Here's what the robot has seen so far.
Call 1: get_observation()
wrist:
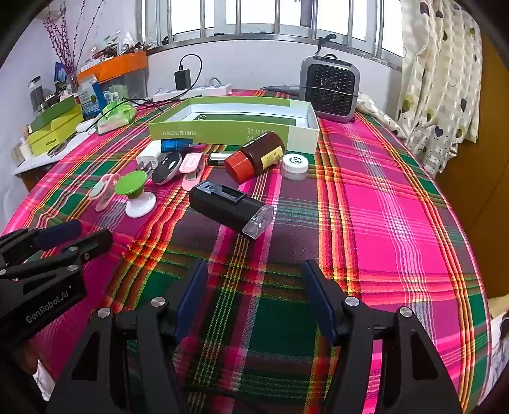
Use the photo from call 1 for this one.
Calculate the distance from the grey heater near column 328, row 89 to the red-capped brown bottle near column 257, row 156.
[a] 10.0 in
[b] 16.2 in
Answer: a
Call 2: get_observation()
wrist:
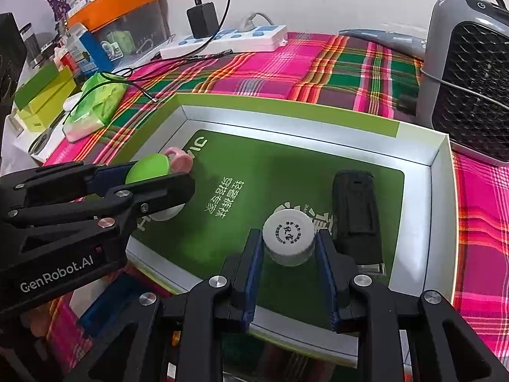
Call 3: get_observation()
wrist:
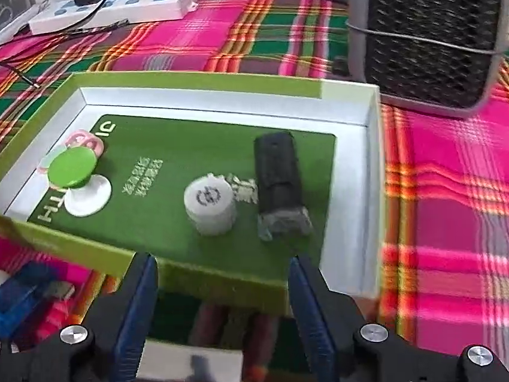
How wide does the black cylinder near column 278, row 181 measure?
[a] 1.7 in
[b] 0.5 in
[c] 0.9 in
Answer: c
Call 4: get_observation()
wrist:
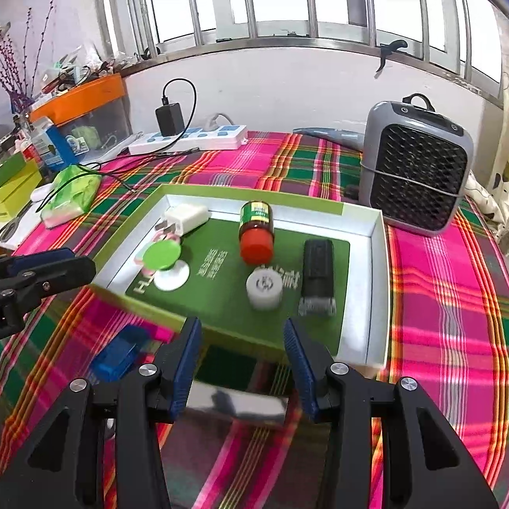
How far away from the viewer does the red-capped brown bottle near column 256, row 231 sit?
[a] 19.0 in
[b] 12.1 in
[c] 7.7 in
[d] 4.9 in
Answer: c
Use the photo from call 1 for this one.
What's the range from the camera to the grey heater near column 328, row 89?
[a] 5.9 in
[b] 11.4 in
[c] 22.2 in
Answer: b
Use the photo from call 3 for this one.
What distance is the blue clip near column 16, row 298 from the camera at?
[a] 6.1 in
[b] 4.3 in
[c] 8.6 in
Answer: a
